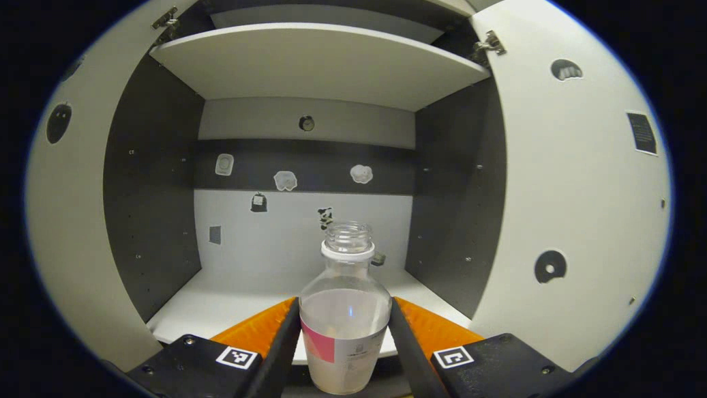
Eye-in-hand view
point x=322, y=338 camera depth: 9.7 cm
point x=393, y=80 z distance from camera: 30.6 cm
point x=326, y=125 depth from viewpoint: 40.6 cm
measured depth of point x=432, y=335: 8.4 cm
